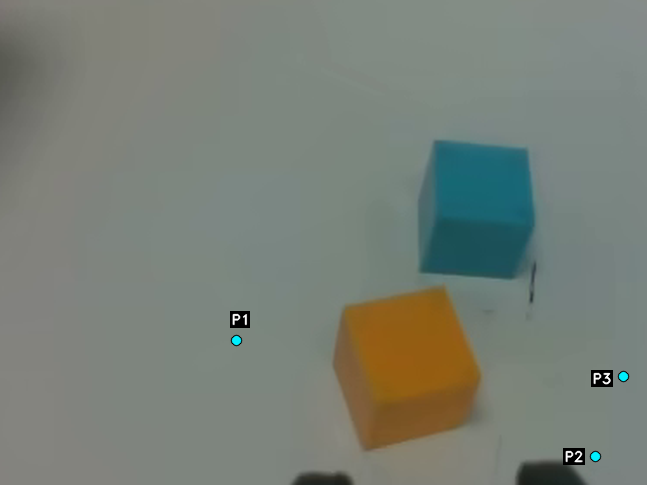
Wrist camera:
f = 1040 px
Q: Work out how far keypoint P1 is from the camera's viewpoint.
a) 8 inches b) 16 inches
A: b) 16 inches
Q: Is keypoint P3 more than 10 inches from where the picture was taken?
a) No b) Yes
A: b) Yes
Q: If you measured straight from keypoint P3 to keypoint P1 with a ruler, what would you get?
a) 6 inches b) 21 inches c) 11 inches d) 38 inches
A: a) 6 inches
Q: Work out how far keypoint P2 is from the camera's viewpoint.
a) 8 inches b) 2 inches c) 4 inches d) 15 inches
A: d) 15 inches
